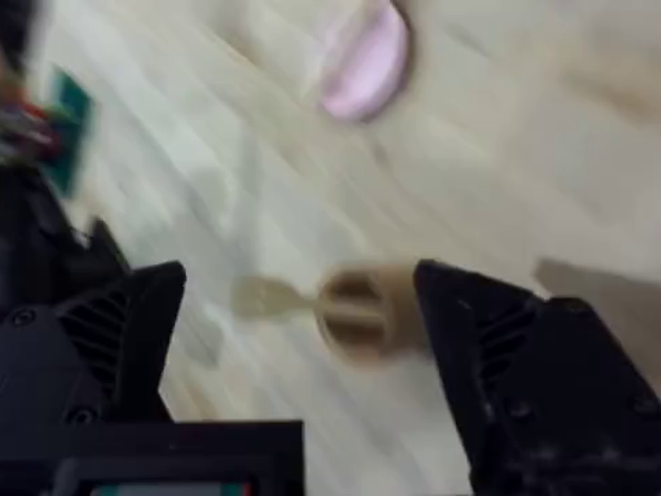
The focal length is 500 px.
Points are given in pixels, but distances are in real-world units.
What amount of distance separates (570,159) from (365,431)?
0.709 ft

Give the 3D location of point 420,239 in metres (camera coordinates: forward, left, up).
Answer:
(0.314, -0.055, 0.006)

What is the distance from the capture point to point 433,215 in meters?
0.308

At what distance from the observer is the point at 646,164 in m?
0.234

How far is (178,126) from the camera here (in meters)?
0.506

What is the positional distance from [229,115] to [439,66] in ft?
0.698

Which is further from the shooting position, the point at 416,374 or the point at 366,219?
the point at 366,219

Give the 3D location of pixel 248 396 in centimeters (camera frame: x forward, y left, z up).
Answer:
(43.5, 7.1, -12.9)

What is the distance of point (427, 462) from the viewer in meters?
0.318

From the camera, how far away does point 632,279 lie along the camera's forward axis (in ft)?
0.785

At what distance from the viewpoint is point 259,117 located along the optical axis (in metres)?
0.418

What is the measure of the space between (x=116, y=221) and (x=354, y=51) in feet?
1.310

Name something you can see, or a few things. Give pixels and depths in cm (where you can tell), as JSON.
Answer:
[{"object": "fork", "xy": [270, 295]}, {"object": "pink plate", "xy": [362, 62], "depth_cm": 33.7}, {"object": "cup", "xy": [362, 316], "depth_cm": 30.1}]

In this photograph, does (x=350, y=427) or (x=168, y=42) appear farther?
(x=168, y=42)

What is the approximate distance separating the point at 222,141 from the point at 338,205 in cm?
15.7

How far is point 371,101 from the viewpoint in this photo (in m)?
0.325

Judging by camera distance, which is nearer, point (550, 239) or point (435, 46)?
point (550, 239)

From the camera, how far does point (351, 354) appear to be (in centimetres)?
28.3
